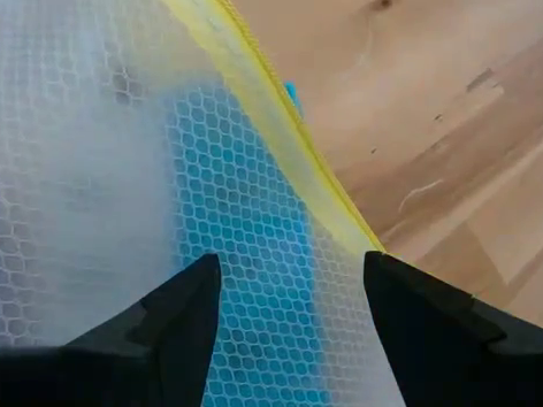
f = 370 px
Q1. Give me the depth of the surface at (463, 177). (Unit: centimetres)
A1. 21.7 cm.

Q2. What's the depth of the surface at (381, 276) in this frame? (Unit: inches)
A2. 3.7 in.

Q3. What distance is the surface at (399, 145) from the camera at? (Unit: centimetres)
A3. 20.7 cm.

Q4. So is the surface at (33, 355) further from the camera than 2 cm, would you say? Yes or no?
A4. Yes.

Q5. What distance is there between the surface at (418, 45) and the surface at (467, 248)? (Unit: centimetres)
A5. 12.2 cm.

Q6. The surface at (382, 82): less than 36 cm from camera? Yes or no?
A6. Yes.

